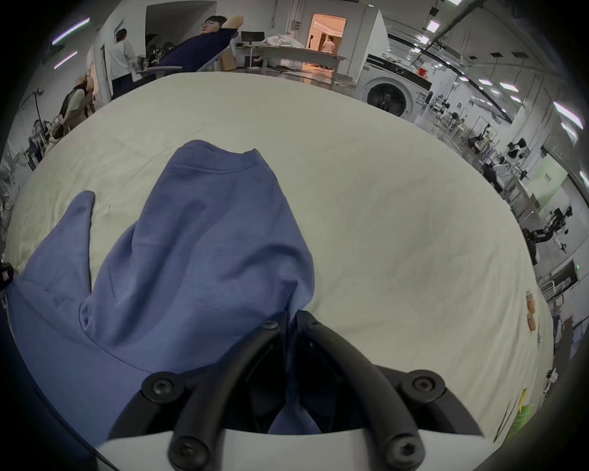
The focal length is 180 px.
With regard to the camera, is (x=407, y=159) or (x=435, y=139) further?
(x=435, y=139)

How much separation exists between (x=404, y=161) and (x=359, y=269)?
9.25 inches

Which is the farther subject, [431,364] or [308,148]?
[308,148]

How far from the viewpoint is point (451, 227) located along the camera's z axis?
0.185 meters

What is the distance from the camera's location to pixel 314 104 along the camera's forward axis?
0.334m

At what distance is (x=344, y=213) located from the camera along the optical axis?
0.529 ft

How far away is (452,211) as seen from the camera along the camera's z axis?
0.677ft

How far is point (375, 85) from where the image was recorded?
1.090 metres

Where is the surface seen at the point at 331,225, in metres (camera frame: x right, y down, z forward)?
(0.032, -0.009, 0.152)

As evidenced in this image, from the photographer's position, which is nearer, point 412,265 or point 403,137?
point 412,265

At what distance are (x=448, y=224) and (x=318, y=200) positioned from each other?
0.628 ft

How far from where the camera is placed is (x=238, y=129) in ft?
0.728

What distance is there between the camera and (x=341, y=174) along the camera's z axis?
7.62 inches

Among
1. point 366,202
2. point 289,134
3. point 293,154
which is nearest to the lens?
point 366,202

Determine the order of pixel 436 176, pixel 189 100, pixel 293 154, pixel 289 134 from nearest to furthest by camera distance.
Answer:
pixel 293 154, pixel 289 134, pixel 436 176, pixel 189 100

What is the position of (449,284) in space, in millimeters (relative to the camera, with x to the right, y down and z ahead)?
(163, 52, 138)

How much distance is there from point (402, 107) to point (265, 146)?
1.704 m

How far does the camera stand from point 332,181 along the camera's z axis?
184 mm

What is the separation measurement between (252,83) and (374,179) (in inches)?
20.14

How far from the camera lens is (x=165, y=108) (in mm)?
274

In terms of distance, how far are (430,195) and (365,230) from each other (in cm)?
16.0

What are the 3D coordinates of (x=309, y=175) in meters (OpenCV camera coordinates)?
(0.016, -0.064, 0.183)

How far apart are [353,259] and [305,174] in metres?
0.102
